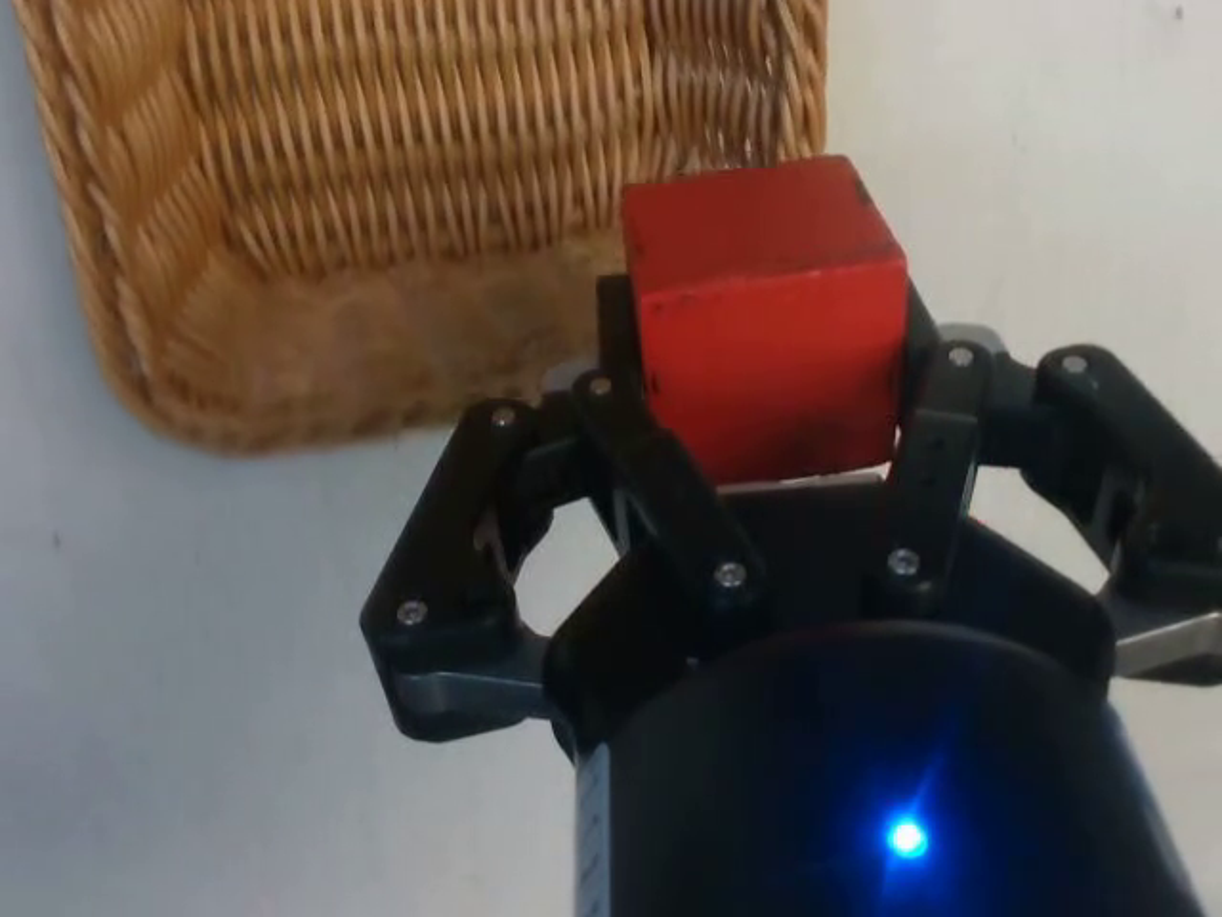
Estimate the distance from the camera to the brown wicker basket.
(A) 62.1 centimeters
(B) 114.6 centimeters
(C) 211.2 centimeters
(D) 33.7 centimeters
D
